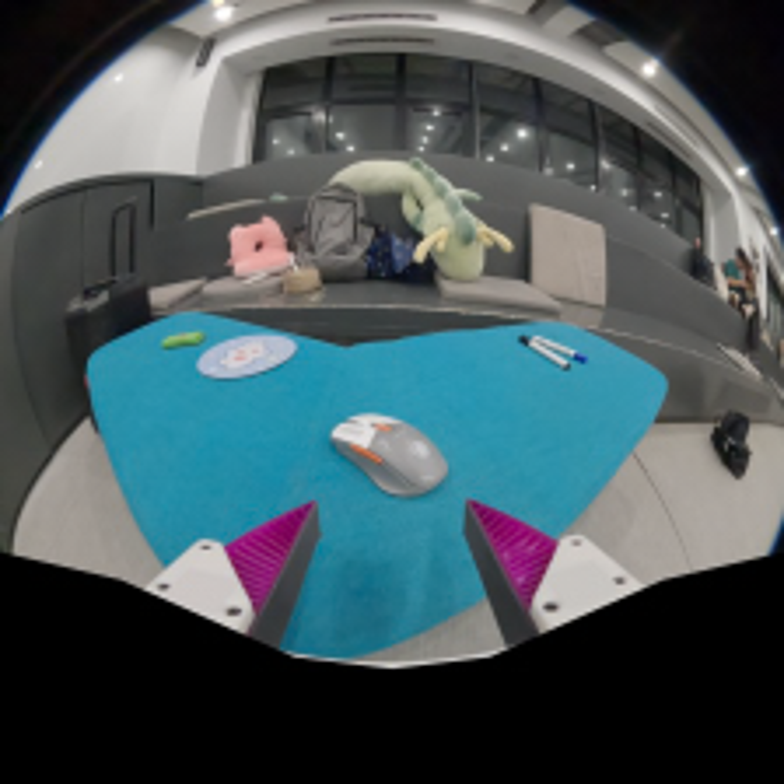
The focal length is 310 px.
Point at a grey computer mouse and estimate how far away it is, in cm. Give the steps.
Location: (393, 453)
Endpoints: (370, 474), (412, 427)
Size in pixels = √((412 - 370)² + (474 - 427)²) = 63 px
Actual size ≈ 6.0 cm
Depth = focal length · actual size / size in pixels = 310 · 6.0 / 63 = 29.5 cm
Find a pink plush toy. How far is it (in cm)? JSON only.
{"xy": [257, 250], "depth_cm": 125.9}
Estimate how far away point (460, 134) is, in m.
2.067
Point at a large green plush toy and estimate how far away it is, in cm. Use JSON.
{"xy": [456, 239], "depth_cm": 100.9}
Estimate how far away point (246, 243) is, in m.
1.170
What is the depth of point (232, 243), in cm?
114.9
